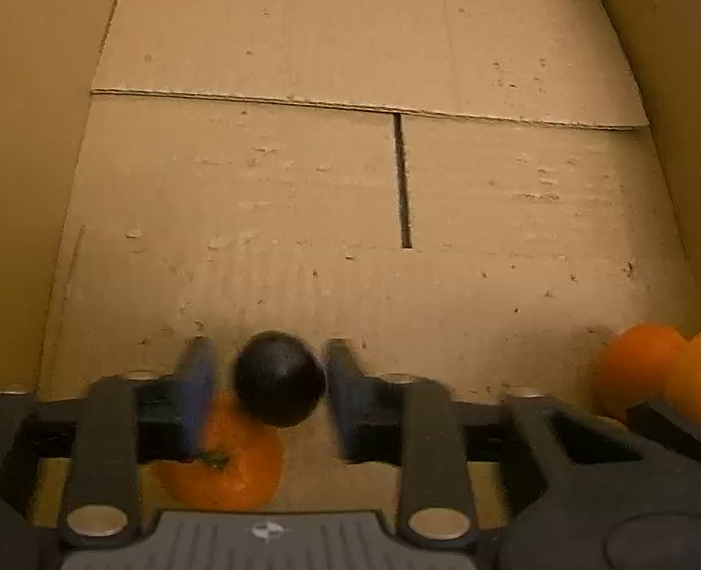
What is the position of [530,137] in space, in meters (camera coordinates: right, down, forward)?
(0.084, -0.065, 0.253)

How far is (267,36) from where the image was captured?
0.825 feet

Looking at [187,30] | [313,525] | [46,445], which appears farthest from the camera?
[187,30]

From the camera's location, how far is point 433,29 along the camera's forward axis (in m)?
0.266

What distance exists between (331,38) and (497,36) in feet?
0.284

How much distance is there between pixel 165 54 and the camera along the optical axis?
240 mm

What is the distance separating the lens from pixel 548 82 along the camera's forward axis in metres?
0.264

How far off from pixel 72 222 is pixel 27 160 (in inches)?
1.66

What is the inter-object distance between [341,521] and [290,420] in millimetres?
93

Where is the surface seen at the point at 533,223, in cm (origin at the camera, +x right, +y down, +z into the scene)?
(7.9, -2.5, 24.0)

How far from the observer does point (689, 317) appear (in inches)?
9.08

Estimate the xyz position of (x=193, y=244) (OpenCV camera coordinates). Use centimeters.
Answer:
(-6.0, -1.5, 21.7)

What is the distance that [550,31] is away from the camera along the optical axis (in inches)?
10.85

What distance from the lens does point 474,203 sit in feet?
0.786

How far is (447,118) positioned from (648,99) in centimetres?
11.4

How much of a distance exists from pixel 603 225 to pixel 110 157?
0.709 feet

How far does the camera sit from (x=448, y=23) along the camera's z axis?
26.9 centimetres

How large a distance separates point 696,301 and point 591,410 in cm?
7.6

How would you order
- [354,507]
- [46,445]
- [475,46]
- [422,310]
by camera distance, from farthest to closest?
[475,46], [422,310], [354,507], [46,445]

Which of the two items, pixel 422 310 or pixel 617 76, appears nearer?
pixel 422 310

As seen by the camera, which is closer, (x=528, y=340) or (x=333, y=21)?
(x=528, y=340)

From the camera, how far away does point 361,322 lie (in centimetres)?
21.8

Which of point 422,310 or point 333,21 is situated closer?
point 422,310
